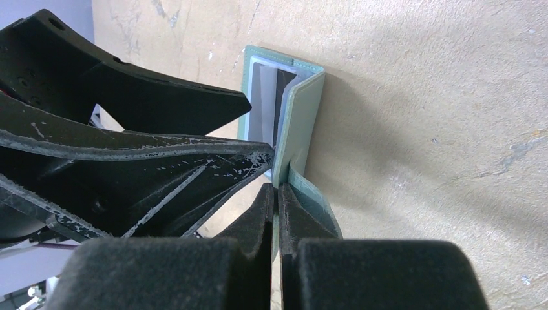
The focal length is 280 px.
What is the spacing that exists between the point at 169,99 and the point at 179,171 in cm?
6.7

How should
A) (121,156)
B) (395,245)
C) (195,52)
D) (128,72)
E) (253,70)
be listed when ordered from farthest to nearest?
(195,52) > (253,70) > (128,72) > (121,156) > (395,245)

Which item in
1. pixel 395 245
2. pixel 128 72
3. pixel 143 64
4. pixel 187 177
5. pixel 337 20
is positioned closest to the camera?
pixel 395 245

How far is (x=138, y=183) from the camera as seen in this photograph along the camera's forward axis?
12.1 centimetres

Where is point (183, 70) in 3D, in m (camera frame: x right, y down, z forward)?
(-0.111, -0.105, 0.326)

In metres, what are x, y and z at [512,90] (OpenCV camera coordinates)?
(0.106, -0.032, 0.127)

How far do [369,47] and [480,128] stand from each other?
7.6cm

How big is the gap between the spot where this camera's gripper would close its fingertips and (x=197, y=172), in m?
0.043

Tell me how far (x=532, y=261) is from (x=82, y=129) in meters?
0.205

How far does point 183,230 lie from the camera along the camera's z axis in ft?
0.447

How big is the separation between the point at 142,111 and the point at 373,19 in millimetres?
150

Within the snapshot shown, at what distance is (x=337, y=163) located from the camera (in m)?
0.200

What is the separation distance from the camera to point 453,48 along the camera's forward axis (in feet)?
0.458

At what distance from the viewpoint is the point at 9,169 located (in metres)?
0.095

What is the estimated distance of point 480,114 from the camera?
137 mm

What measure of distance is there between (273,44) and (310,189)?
0.142 meters

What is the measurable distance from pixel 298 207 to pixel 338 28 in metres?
0.132

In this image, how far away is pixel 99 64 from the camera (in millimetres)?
150

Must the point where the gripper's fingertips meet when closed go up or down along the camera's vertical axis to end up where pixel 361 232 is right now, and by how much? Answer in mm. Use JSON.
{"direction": "down", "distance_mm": 36}

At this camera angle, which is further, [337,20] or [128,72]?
[337,20]

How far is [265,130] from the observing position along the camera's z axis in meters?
0.214

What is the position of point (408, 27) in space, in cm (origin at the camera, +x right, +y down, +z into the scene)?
(7.1, -7.3, 15.2)

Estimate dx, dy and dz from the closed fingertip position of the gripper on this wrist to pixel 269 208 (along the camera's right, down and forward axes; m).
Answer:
(-0.002, 0.003, -0.044)

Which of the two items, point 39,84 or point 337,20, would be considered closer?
point 39,84

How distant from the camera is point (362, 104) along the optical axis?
0.588ft

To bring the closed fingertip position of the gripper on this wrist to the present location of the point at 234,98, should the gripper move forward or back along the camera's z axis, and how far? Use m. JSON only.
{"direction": "forward", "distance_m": 0.033}
